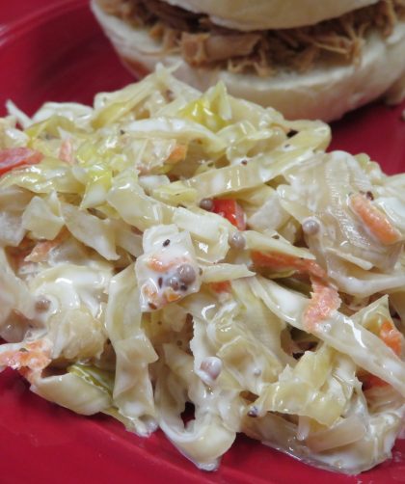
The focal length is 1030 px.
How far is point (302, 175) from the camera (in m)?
0.186
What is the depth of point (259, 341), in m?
0.170
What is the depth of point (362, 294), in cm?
17.4
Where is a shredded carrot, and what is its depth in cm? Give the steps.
Position in the image: (287, 263)
Opposite edges: (251, 255), (325, 272)
Apparent size = √((325 - 251)² + (272 - 255)²) = 76 px
Actual size ≈ 1.3 cm
Distance from the camera = focal length × actual size / apparent size = 1030 × 1.3 / 76 = 17.6 cm
